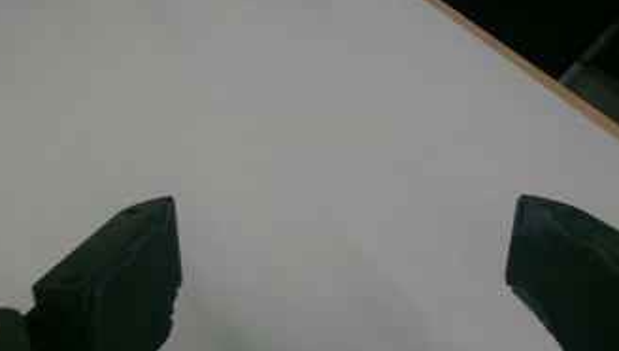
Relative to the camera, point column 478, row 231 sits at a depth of 0.22 m.
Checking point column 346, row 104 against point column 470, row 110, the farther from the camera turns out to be point column 470, row 110.
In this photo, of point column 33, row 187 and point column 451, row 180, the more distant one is point column 451, row 180.
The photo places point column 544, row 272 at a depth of 0.08 m.
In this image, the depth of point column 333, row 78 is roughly 0.28 m.
